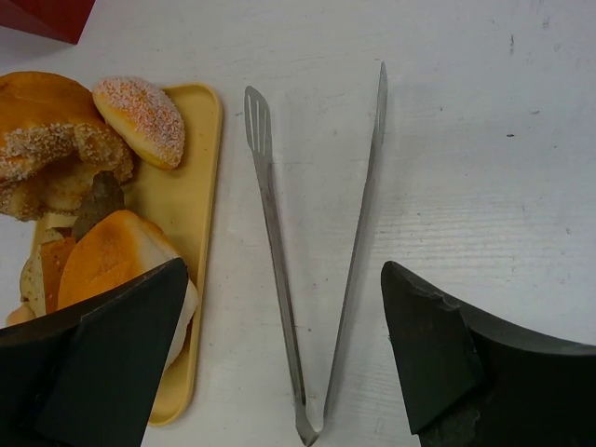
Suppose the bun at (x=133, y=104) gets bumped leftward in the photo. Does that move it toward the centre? no
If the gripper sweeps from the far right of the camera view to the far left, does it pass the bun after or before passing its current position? after
